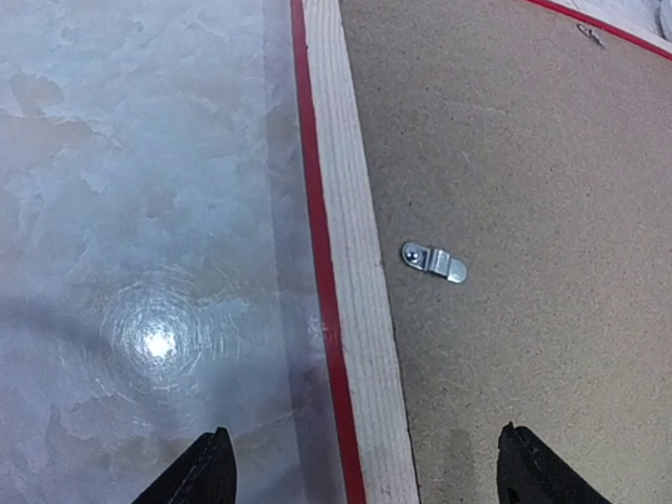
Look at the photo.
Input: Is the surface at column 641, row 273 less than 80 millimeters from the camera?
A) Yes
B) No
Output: B
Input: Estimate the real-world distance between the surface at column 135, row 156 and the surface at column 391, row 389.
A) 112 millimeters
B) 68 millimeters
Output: A
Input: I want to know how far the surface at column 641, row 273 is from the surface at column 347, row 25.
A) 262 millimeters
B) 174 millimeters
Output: B
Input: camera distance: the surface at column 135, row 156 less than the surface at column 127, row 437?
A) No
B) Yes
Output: A
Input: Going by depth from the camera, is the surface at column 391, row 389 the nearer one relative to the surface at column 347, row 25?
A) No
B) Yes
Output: B
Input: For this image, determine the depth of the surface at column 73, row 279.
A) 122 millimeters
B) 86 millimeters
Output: A
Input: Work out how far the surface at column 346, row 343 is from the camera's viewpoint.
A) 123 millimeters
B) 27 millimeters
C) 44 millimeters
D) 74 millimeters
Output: A
